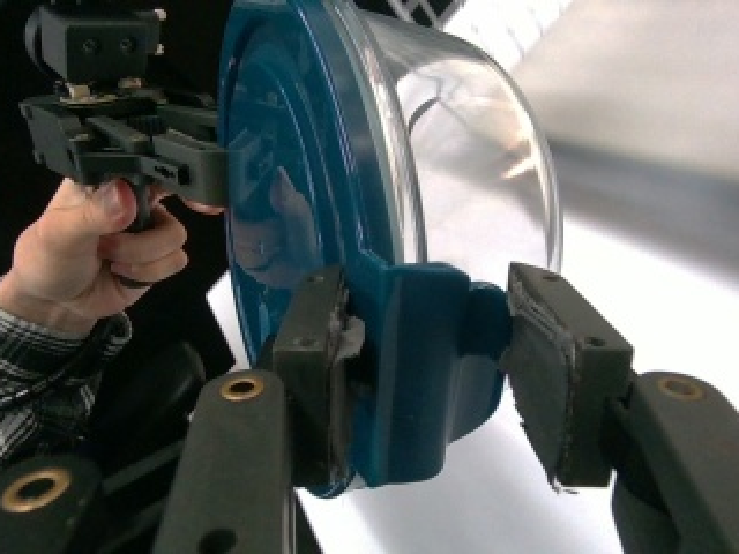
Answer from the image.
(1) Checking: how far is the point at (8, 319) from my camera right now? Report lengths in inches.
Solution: 12.3 in.
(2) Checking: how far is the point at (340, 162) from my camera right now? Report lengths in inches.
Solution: 3.7 in.
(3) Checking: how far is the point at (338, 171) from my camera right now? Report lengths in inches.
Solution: 3.8 in.
